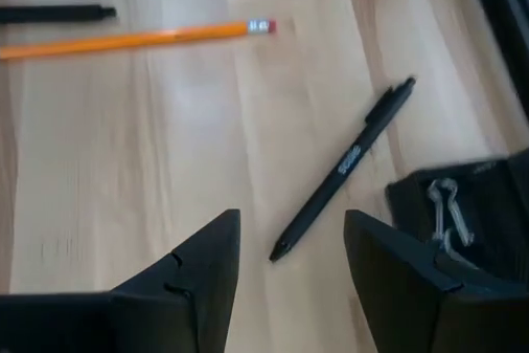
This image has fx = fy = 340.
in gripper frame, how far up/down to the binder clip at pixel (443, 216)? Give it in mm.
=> The up/down offset of the binder clip at pixel (443, 216) from the tool axis, in the tool frame, is 36 millimetres down.
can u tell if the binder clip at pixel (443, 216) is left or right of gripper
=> Looks like right.
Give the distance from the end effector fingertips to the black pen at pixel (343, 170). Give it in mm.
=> It measures 94 millimetres.
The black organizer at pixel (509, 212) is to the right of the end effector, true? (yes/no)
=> yes
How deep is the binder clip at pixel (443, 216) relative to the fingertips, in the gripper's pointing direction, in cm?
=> The binder clip at pixel (443, 216): 6.8 centimetres.
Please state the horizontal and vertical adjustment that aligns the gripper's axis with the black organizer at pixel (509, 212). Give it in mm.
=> It's 117 millimetres to the right and 29 millimetres down.
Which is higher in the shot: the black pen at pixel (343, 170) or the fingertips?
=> In the shot, the black pen at pixel (343, 170) appears higher than the fingertips.
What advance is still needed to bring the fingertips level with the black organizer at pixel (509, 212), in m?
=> Approx. 0.060 metres.
